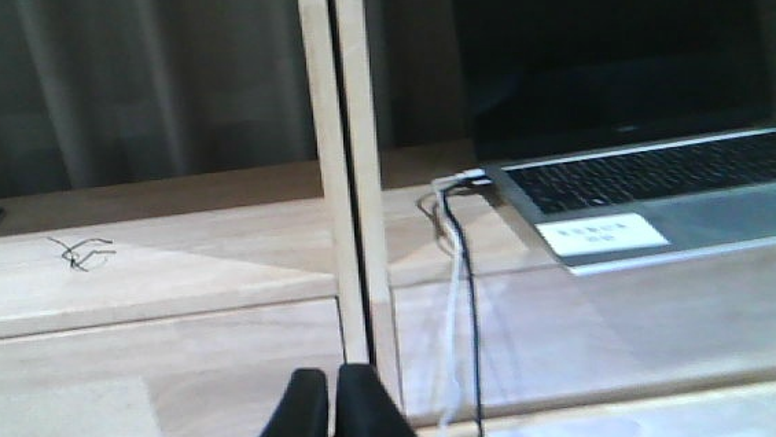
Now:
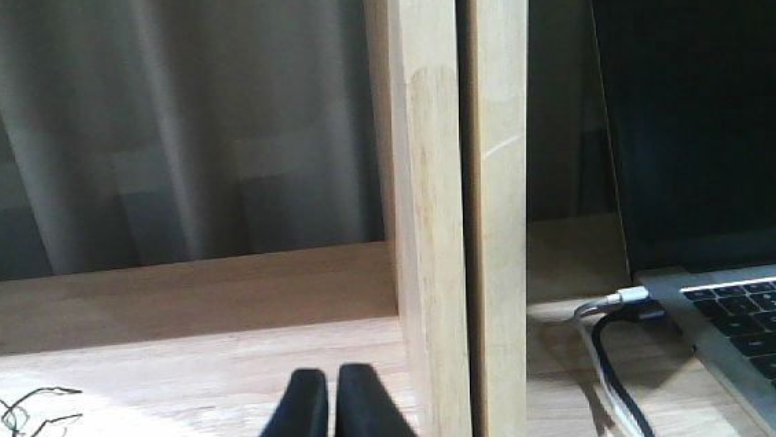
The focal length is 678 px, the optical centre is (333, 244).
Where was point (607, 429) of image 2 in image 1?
[441, 236]
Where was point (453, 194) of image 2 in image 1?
[330, 75]
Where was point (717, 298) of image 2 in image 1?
[524, 172]
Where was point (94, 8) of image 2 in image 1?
out of view
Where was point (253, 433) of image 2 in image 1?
[229, 253]
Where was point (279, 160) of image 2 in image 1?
[243, 105]
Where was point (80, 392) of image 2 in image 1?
[111, 242]
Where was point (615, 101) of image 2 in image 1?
[467, 48]
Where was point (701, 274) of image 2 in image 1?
[517, 159]
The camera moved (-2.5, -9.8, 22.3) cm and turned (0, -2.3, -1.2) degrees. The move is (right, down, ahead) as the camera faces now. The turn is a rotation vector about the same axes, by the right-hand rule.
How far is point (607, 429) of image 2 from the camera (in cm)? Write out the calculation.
Match in image 1: (441, 236)
Lens distortion: small
Corrected for the turn = (441, 236) rotated by (0, 2.3, 1.2) degrees = (469, 239)
Shift in y = 239 - 429 = -190 px
Pixels from centre = 239 - 244 = -5 px
Depth = (focal length · move down - pixels from centre · move ahead) / shift = (678 · (-9.8) - (-5) · 22.3) / (-190) = (-6644.4 - (-111.5)) / (-190) = -6532.9 / (-190) = 34.4 cm
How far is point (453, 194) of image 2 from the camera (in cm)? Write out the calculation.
Match in image 1: (330, 75)
Lens distortion: small
Corrected for the turn = (330, 75) rotated by (0, 2.3, 1.2) degrees = (361, 75)
Shift in y = 75 - 194 = -119 px
Pixels from centre = 75 - 244 = -169 px
Depth = (focal length · move down - pixels from centre · move ahead) / shift = (678 · (-9.8) - (-169) · 22.3) / (-119) = (-6644.4 - (-3768.7)) / (-119) = -2875.7 / (-119) = 24.2 cm
